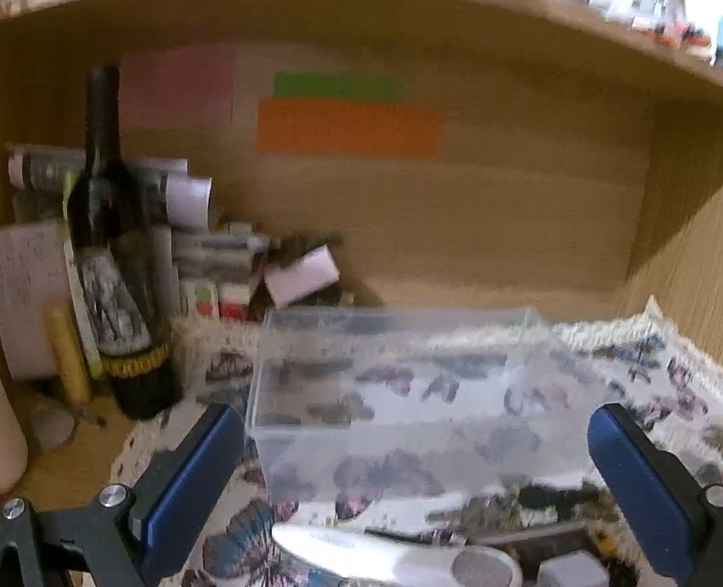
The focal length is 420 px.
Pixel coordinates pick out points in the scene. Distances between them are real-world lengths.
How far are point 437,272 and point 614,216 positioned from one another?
0.879ft

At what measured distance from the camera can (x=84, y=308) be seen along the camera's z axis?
312mm

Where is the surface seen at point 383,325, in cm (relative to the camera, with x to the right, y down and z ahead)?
(2.0, 3.0, 38.6)

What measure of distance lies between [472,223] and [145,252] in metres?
0.363

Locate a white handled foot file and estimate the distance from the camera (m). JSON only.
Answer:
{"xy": [416, 563], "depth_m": 0.190}

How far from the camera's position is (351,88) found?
16.21 inches

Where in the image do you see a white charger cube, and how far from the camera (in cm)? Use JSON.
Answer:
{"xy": [572, 586], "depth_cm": 15.8}

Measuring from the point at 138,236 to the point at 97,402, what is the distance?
0.586 ft

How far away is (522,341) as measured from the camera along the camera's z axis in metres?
0.395

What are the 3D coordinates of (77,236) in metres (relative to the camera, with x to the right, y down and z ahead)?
(-0.216, -0.041, 0.258)

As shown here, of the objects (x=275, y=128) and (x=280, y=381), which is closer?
(x=280, y=381)

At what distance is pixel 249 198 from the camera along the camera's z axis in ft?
1.477

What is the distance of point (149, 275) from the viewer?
0.982 feet

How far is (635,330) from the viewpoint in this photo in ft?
1.527

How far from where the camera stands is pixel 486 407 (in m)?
0.360

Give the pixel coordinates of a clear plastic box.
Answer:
(416, 394)

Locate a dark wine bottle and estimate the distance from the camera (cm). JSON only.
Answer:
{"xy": [119, 259], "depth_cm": 27.1}

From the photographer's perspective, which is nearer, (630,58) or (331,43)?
(630,58)

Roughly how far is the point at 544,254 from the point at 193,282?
0.426 metres

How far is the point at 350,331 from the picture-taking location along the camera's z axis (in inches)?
15.40

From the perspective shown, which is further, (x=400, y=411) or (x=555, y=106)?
(x=555, y=106)
